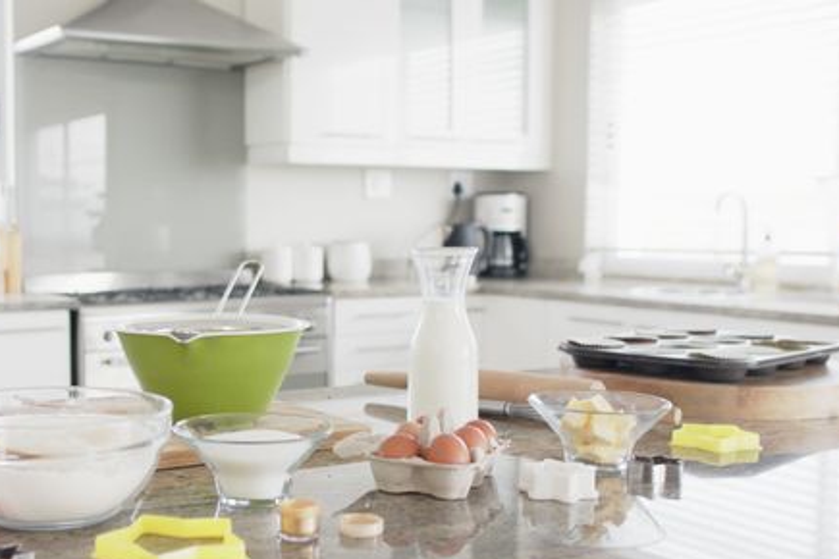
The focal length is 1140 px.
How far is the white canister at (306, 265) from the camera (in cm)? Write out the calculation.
Endpoints: (308, 244), (308, 287)
Actual size ≈ 17.9 cm
Size in pixels = 287 − 244 = 43 px
Depth = focal length × actual size / size in pixels = 1140 × 17.9 / 43 = 474.6 cm
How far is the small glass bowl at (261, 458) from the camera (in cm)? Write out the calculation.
Endpoints: (172, 431), (331, 427)
Actual size ≈ 16.5 cm
Size in pixels = √((331 − 172)² + (431 − 427)²) = 159 px
Depth = focal length × actual size / size in pixels = 1140 × 16.5 / 159 = 118.3 cm
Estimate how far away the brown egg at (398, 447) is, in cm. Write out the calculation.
Endpoints: (378, 447), (420, 447)
Actual size ≈ 4.6 cm
Size in pixels = 420 − 378 = 42 px
Depth = focal length × actual size / size in pixels = 1140 × 4.6 / 42 = 124.9 cm
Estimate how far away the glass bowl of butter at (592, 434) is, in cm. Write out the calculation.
Endpoints: (528, 400), (673, 409)
Actual size ≈ 17.2 cm
Size in pixels = √((673 − 528)² + (409 − 400)²) = 145 px
Depth = focal length × actual size / size in pixels = 1140 × 17.2 / 145 = 135.2 cm
